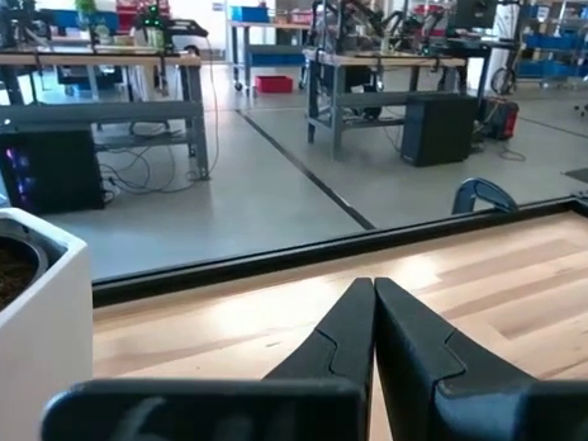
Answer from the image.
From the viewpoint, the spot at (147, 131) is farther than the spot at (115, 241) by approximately 1.12m.
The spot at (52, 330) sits 0.22m from the camera.
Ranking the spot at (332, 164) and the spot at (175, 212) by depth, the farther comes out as the spot at (332, 164).
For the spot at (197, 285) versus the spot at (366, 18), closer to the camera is the spot at (197, 285).
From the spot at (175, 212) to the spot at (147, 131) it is 1.11m.
